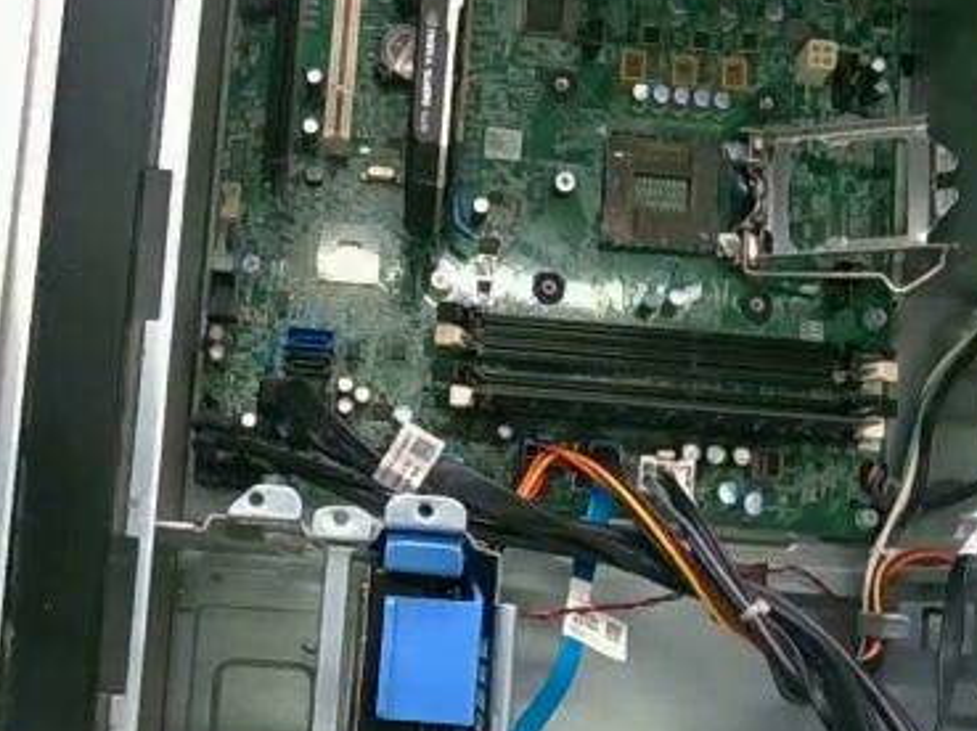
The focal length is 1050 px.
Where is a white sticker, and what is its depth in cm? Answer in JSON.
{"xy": [411, 454], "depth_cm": 29.6}
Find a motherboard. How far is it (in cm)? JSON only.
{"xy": [517, 91], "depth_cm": 37.9}
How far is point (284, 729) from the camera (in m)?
0.375
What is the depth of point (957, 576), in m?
0.308
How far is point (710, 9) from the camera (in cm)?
38.2
